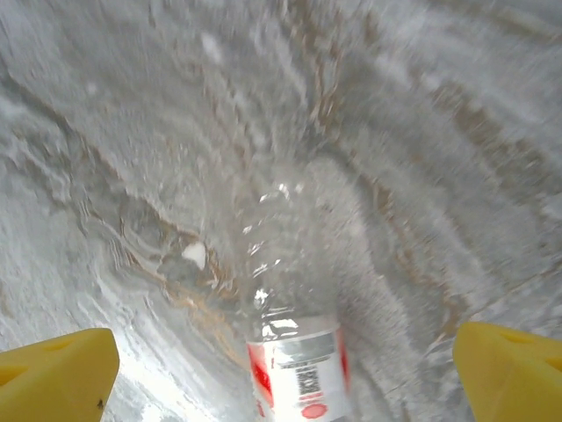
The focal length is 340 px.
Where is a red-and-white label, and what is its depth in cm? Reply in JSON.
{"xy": [299, 373], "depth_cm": 19.1}
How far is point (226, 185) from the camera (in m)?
0.279
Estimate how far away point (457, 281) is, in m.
0.250
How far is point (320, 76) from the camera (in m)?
0.285
